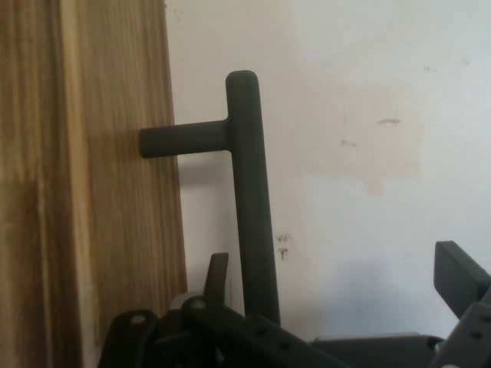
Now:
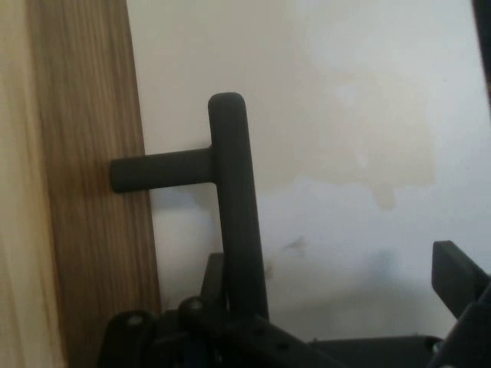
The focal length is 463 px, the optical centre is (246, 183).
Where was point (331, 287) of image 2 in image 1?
out of view
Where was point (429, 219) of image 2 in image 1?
out of view
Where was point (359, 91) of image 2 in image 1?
out of view
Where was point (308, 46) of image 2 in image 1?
out of view
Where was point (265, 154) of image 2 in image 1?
out of view
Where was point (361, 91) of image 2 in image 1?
out of view
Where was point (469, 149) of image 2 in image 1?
out of view
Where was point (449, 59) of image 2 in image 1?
out of view
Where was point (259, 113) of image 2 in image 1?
out of view
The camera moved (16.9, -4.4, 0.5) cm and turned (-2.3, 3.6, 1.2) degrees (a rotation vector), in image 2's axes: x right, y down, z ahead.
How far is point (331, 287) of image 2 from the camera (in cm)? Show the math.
In image 1: out of view, so can't triangulate
Estimated depth ≈ 24.4 cm
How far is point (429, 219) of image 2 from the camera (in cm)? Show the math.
In image 1: out of view, so can't triangulate
Estimated depth ≈ 23.9 cm
